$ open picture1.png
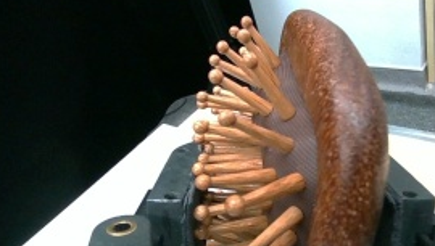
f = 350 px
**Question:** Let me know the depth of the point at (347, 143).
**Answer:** 6 centimetres.

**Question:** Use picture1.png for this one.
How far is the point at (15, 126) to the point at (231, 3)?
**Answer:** 88 centimetres.

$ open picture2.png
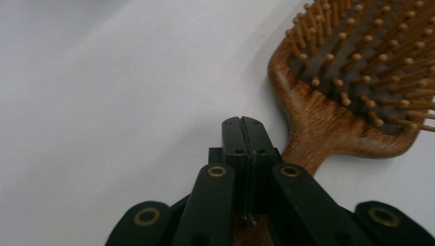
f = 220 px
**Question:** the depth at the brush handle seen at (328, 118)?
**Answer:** 10 centimetres.

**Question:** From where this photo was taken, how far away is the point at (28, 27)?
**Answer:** 13 centimetres.

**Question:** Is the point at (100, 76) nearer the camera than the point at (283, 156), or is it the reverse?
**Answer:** The point at (283, 156).

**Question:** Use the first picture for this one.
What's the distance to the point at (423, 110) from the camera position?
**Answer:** 123 centimetres.

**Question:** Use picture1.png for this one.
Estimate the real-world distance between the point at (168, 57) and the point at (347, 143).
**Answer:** 155 centimetres.

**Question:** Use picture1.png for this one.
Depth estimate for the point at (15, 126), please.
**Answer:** 120 centimetres.

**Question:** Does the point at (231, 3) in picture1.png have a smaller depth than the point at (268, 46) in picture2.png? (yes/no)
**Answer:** No.

